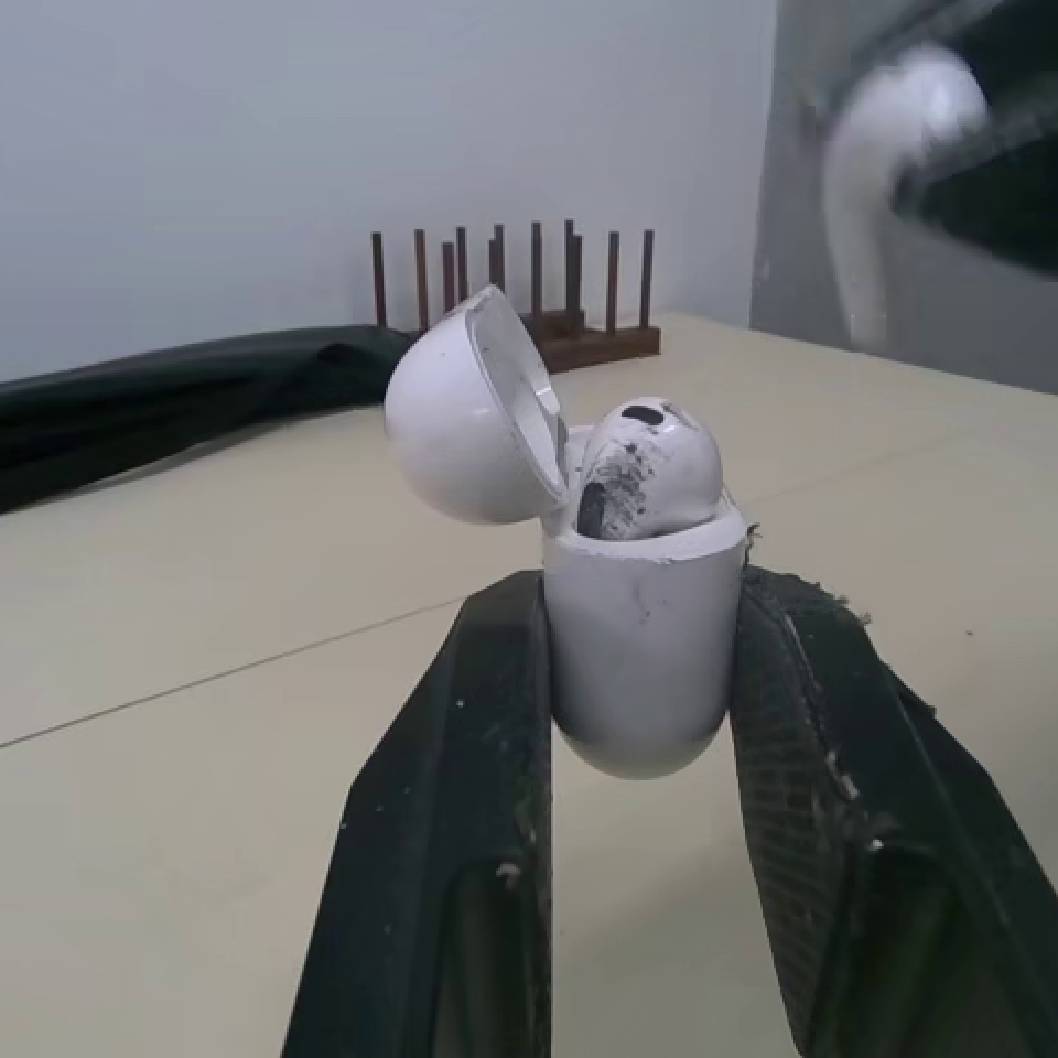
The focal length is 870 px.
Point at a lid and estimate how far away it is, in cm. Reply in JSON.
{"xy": [477, 435], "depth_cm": 7.8}
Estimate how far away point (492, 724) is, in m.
0.068
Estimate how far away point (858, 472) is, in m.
0.457
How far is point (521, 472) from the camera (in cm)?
7.9
